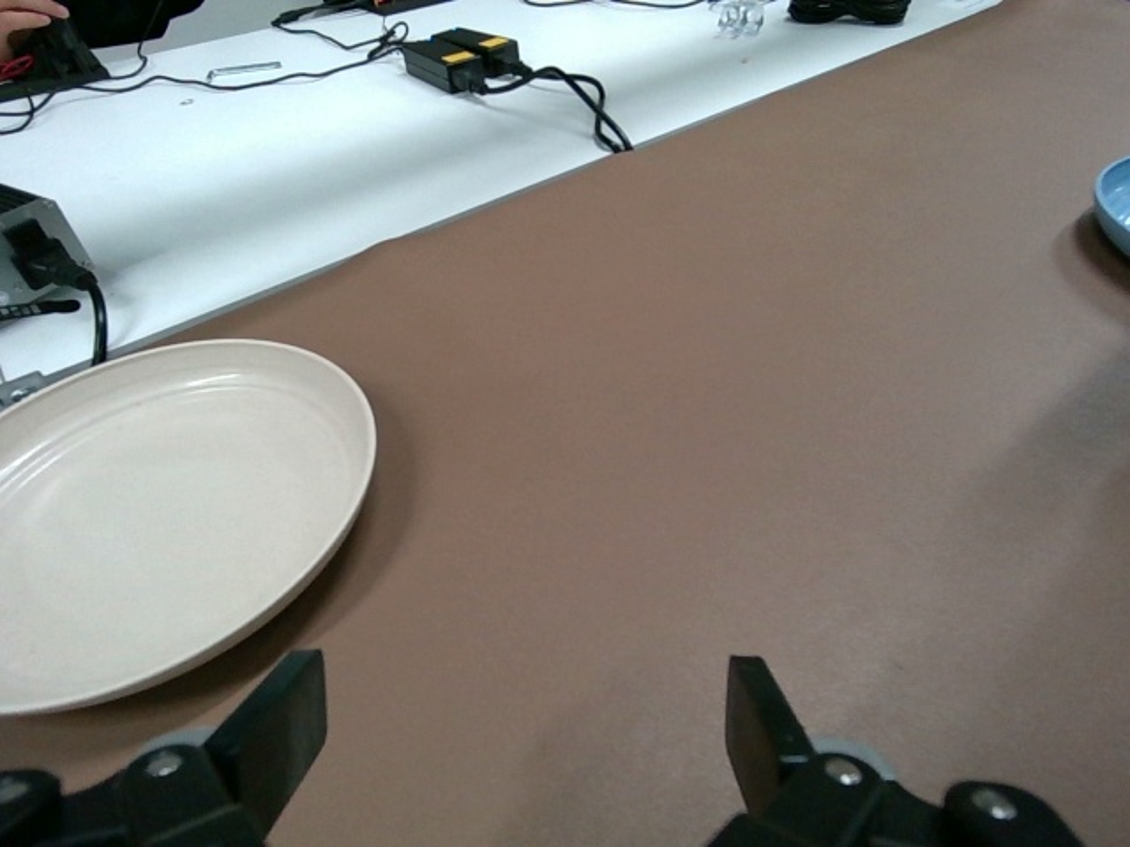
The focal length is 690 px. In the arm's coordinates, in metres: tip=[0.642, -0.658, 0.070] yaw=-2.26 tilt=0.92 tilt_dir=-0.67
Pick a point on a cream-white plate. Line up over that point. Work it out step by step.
Cream-white plate: pixel (186, 480)
Where the gripper would land: (547, 802)
Gap right in the picture ≈ -0.170 m
Gap up in the picture ≈ 0.142 m
Picture right, in the arm's axes = (cos(yaw), sin(yaw)) = (cos(-2.26), sin(-2.26)) = (-0.636, -0.772)
Picture up, in the arm's axes = (-sin(yaw), cos(yaw)) = (0.772, -0.636)
Move = gap right × picture right + gap up × picture up = -0.170 × (-0.636, -0.772) + 0.142 × (0.772, -0.636) = (0.218, 0.041) m
New position = tip + move = (0.642, -0.658) + (0.218, 0.041) = (0.860, -0.617) m
Length of the move = √(0.218² + 0.041²) = 0.222 m
Lined up before moving (within 0.02 m)? 0.222 ≥ 0.02, so no
